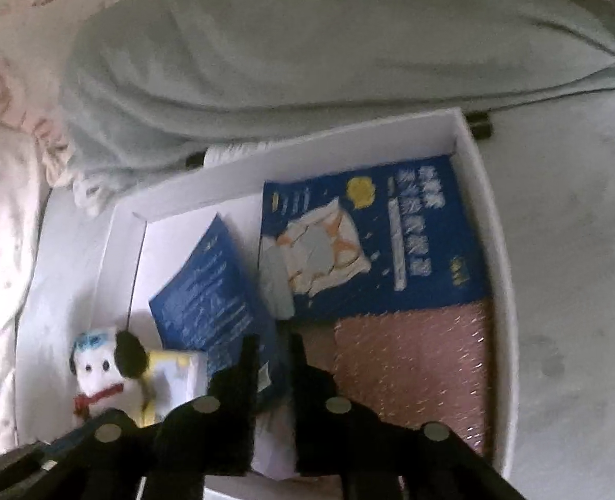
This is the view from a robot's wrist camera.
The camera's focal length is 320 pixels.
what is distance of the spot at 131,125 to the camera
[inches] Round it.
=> 9
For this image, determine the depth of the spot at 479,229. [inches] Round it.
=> 6
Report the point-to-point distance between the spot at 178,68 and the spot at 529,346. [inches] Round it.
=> 12
